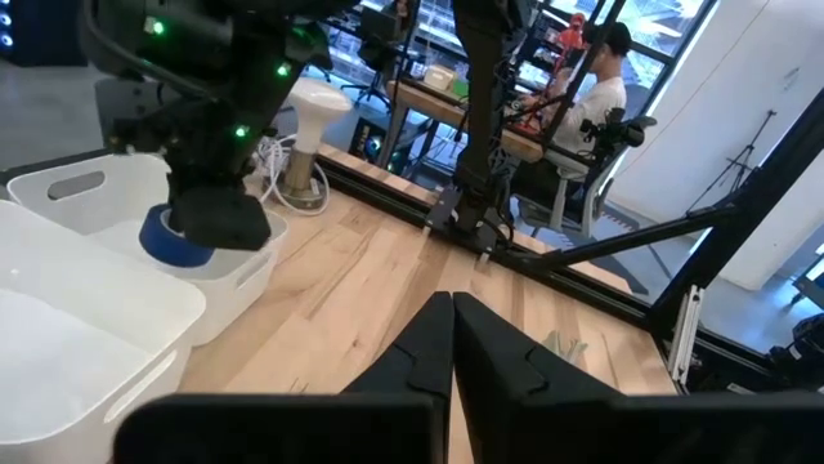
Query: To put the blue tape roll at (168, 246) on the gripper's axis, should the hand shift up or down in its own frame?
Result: down
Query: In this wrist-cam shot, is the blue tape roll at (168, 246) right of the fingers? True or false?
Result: false
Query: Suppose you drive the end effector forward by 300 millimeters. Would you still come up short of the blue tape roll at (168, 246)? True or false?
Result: false
